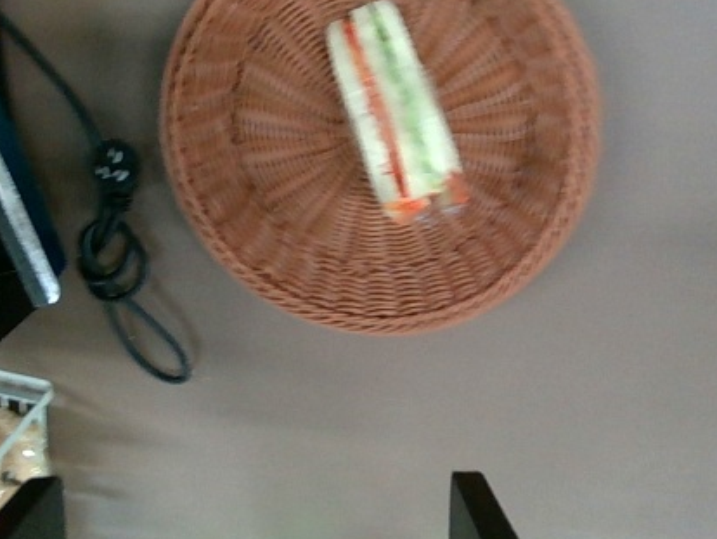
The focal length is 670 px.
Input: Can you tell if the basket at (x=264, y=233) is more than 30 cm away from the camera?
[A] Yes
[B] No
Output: A
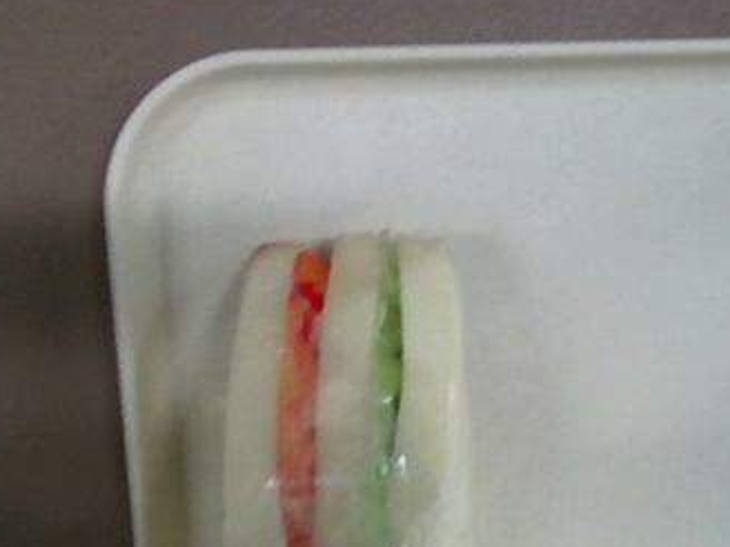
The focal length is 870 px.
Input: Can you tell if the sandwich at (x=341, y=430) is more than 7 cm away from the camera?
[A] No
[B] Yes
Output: B
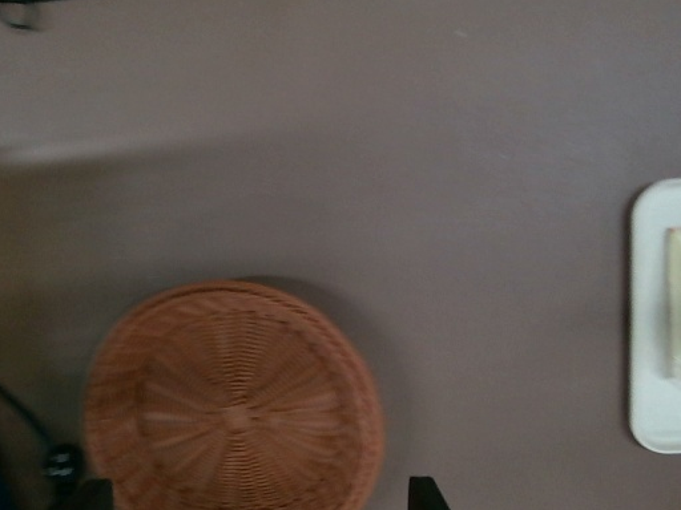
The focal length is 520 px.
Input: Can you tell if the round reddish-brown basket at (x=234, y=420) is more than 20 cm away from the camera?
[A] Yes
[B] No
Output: A
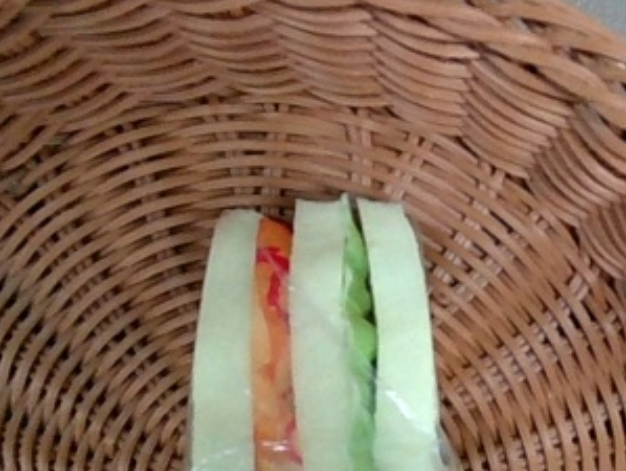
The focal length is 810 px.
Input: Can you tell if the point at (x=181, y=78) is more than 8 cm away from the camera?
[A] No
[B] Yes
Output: B
